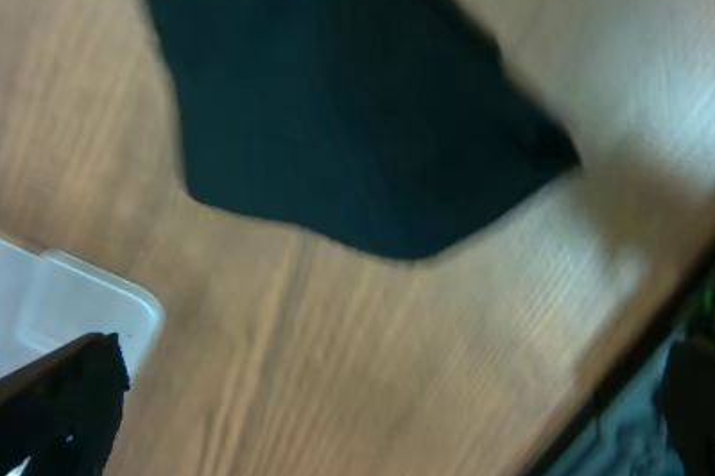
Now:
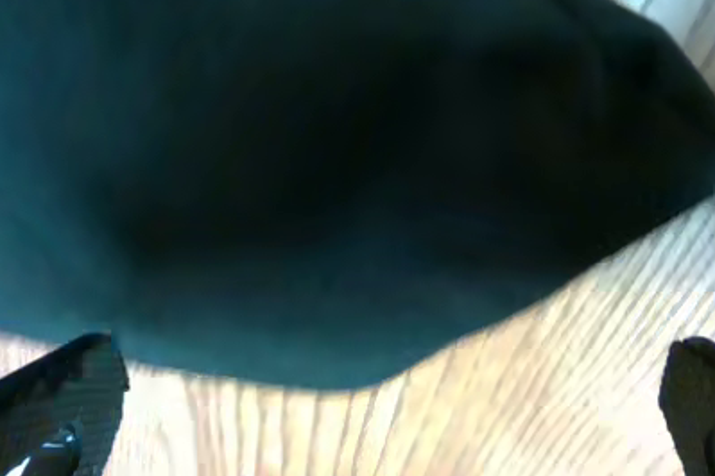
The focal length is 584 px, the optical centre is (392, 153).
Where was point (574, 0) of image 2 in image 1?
[523, 112]
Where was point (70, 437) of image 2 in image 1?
on the gripper
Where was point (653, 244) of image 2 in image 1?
[544, 225]
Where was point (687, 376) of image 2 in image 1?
on the gripper
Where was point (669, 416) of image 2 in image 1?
on the gripper
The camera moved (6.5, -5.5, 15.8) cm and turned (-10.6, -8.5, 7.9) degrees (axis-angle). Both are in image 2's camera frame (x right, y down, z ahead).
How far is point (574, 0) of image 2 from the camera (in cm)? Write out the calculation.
Match in image 1: (523, 112)
Lens distortion: small
Without the rotation = (523, 112) rotated by (10.6, 8.5, -7.9) degrees = (609, -29)
Disparity in x = 609 - 574 = 35 px
Pixels from centre = 609 - 392 = 217 px
Depth = (focal length * move right - pixels from centre * move ahead) / disparity = (584 * 6.5 - 217 * 15.8) / 35 = (3796 - 3428.6) / 35 = 367.4 / 35 = 10.5 cm
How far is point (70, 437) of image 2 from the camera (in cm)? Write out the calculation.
Match in image 1: it moves with the camera, so can't triangulate
Estimated depth ≈ 8.1 cm
